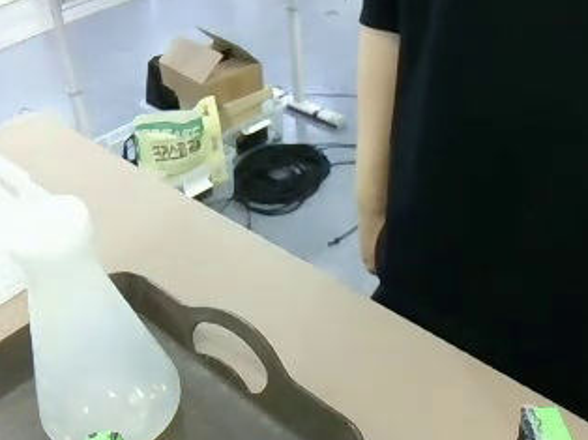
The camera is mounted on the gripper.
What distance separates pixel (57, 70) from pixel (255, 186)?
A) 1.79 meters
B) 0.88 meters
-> A
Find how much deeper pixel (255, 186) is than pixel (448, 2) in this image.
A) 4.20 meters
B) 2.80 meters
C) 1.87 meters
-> C
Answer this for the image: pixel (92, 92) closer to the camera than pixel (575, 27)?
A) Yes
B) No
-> B
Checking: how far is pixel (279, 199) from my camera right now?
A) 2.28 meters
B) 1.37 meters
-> A
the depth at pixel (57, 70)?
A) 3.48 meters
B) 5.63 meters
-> A
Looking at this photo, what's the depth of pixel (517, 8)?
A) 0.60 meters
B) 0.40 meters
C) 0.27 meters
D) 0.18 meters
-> B
